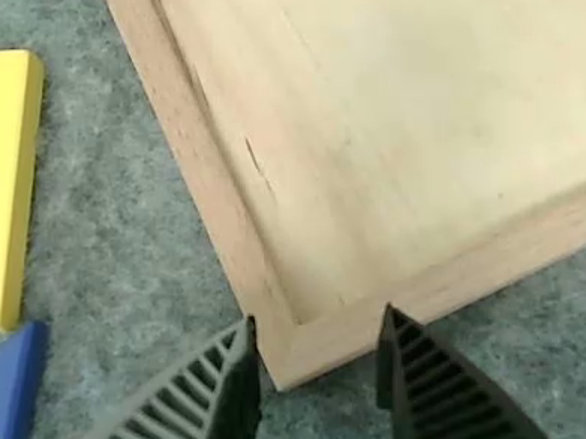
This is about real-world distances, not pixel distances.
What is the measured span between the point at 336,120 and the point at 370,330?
4.8 centimetres

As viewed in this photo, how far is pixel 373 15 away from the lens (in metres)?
0.16

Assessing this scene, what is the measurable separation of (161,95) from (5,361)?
0.07 meters

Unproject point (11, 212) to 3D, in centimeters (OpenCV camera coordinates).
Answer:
(-6.2, -0.2, 15.3)

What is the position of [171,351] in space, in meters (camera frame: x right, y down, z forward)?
(-0.026, 0.029, 0.147)

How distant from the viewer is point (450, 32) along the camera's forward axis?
15.4 cm

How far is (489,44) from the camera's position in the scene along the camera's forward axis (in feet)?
0.50

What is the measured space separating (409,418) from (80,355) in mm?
83

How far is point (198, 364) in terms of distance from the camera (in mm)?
112

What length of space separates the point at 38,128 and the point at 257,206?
0.184 feet

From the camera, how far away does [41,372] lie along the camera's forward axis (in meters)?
0.15

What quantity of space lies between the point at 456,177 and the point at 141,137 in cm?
7.3

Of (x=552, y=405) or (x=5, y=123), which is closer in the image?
(x=552, y=405)

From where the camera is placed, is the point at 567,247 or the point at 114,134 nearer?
the point at 567,247

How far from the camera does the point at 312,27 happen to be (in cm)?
15.9

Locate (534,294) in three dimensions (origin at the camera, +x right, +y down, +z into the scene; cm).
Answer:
(5.1, 1.6, 14.0)

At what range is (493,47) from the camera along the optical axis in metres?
0.15

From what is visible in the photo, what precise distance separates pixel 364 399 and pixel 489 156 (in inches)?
2.31

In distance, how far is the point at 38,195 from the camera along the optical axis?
0.526 feet

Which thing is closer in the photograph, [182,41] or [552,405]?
[552,405]

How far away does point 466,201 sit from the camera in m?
0.14
